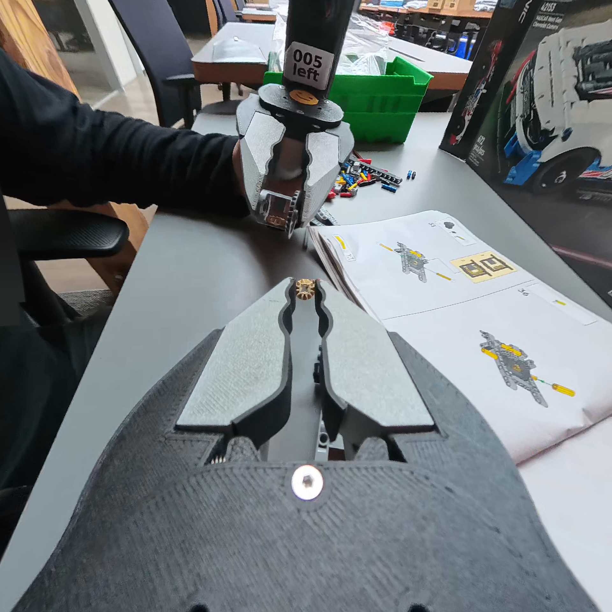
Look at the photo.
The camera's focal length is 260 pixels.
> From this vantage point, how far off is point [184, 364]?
0.081 m
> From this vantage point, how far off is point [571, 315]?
0.230 m
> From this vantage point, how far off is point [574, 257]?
0.284 m
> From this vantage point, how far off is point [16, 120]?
0.251 m
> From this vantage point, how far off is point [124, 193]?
0.333 m
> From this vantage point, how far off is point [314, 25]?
0.191 m
